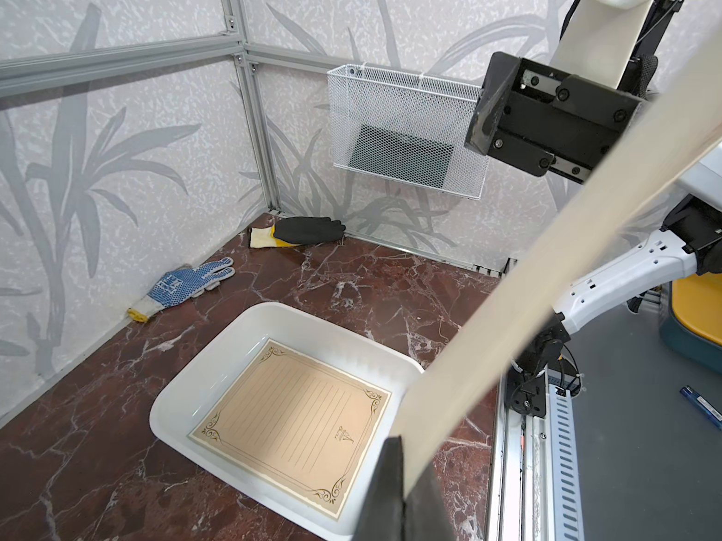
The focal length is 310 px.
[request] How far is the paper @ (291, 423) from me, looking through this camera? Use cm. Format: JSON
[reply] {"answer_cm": 49.2}
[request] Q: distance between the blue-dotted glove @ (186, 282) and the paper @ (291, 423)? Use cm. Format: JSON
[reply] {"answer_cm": 39.5}
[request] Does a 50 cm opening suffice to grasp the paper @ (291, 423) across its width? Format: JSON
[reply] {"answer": true}
